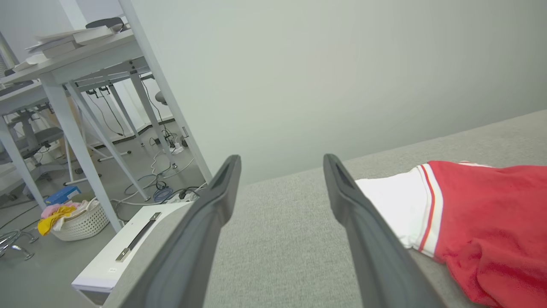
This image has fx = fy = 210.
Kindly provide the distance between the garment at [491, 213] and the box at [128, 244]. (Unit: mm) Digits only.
872
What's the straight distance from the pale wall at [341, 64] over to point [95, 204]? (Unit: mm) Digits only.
1353
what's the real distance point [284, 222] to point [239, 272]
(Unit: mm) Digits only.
89
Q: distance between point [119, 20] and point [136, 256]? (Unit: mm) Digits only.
636
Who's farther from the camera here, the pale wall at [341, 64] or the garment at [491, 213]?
pale wall
